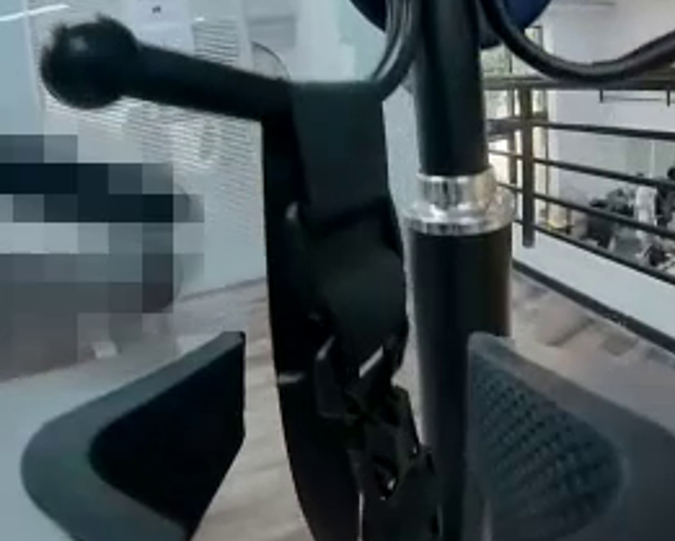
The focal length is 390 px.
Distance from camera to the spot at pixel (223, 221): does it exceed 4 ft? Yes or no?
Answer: Yes
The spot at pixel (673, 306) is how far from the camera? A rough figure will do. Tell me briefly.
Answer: Depth: 4 ft.
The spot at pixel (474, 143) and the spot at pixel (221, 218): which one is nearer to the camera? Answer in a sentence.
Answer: I'd say the spot at pixel (474, 143).
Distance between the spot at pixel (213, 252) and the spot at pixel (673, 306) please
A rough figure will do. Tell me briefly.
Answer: Around 7 ft.
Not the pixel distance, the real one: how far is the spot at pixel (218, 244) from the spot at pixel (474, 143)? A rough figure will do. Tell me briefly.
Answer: Roughly 7 ft.
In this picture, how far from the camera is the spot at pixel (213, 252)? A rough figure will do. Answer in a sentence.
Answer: It's about 7 ft away.
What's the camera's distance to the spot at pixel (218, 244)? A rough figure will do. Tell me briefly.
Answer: 7 ft, roughly.
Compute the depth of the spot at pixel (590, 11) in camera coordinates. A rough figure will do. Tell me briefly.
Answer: 15 ft or so.
